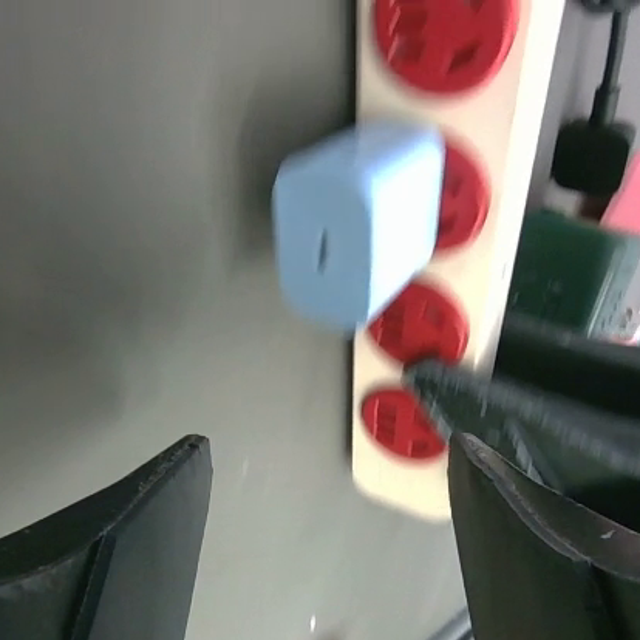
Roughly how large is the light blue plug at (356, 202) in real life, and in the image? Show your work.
True span ≈ 5.6 cm
Edge pixels: (345, 330), (363, 123)
Span in pixels = sqrt((363 - 345)^2 + (330 - 123)^2) = 208 px
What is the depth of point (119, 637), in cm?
8.9
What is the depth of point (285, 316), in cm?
19.5
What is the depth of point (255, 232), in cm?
17.0
